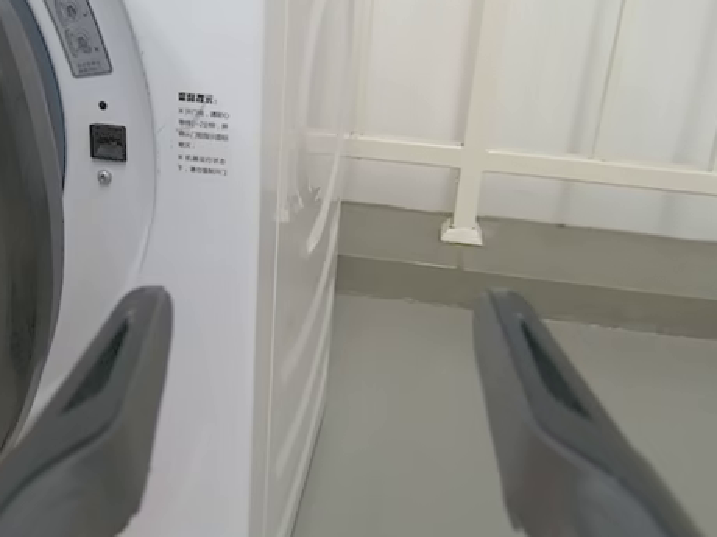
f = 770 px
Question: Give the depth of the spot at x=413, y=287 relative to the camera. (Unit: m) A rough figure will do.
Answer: 1.2 metres

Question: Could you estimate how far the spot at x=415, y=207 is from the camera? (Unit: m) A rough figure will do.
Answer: 1.4 metres

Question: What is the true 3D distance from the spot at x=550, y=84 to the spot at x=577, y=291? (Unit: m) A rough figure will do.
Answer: 0.4 metres

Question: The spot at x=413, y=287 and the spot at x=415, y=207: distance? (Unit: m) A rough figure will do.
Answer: 0.2 metres

